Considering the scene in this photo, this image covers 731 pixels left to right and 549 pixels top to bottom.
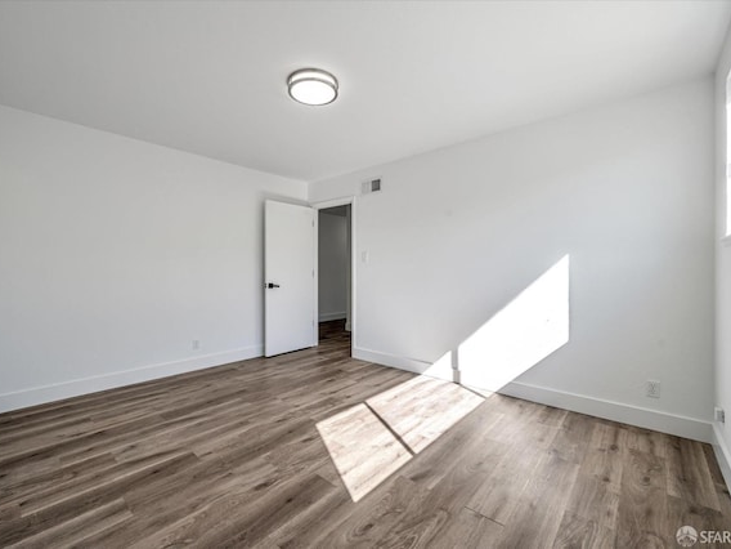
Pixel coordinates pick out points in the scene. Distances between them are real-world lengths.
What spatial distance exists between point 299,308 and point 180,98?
3090mm

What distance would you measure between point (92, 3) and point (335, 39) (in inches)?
50.3

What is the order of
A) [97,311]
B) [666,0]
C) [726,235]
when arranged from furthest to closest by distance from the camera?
[97,311] → [726,235] → [666,0]

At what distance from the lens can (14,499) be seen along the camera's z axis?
1671mm

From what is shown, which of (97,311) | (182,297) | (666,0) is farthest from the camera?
(182,297)

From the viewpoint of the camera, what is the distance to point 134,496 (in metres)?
1.72

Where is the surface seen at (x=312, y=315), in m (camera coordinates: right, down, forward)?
(-0.86, 0.64, 5.19)

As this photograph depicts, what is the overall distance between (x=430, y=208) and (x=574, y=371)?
213cm

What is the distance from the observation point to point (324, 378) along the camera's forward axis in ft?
12.2

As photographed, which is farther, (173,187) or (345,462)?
(173,187)

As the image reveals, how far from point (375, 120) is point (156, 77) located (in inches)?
69.2

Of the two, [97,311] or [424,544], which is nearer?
[424,544]

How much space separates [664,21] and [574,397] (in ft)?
8.71

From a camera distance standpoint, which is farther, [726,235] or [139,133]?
[139,133]

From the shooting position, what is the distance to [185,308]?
12.6 ft

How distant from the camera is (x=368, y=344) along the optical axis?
4.49 m

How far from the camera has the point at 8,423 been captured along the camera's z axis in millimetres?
2488

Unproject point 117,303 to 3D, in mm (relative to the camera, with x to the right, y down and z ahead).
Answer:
(-2564, 300, 3307)

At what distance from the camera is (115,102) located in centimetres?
265

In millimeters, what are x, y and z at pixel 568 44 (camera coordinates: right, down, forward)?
(1233, -1404, 2084)

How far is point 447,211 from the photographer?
12.2ft

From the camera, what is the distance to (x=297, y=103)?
8.89 feet

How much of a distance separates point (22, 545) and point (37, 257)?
2442 mm
